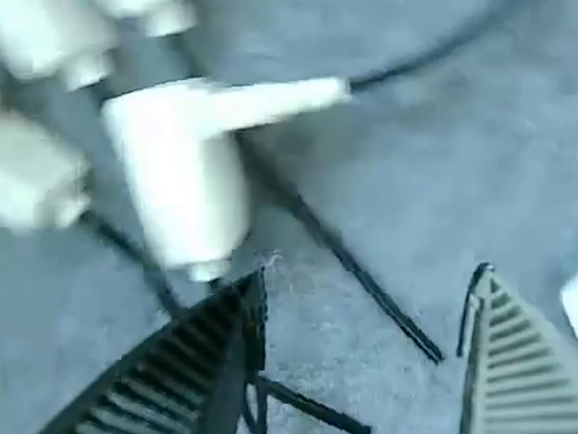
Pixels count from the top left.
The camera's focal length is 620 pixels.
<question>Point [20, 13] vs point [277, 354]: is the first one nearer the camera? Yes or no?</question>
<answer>Yes</answer>
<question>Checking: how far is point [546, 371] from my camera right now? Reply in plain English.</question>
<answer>Measured from the camera, point [546, 371] is 3.7 inches away.</answer>
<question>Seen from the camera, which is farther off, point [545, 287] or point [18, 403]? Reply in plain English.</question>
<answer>Comparing point [18, 403] and point [545, 287], the more distant object is point [18, 403].</answer>
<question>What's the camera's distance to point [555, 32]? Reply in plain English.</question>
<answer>The distance from the camera to point [555, 32] is 6.5 inches.</answer>
